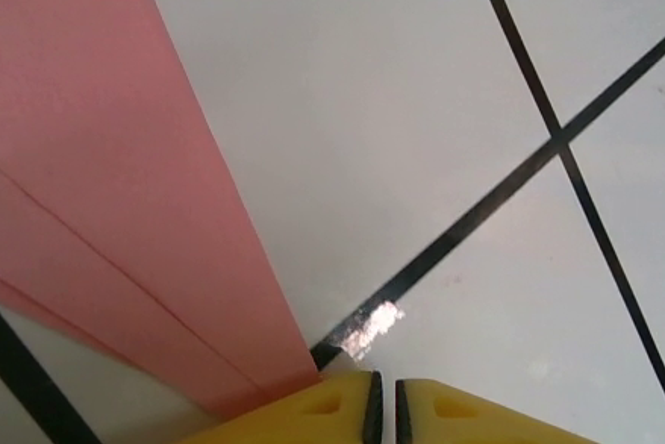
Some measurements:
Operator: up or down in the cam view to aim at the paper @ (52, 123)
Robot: Looks like up.
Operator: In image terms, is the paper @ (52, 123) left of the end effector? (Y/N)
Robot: Y.
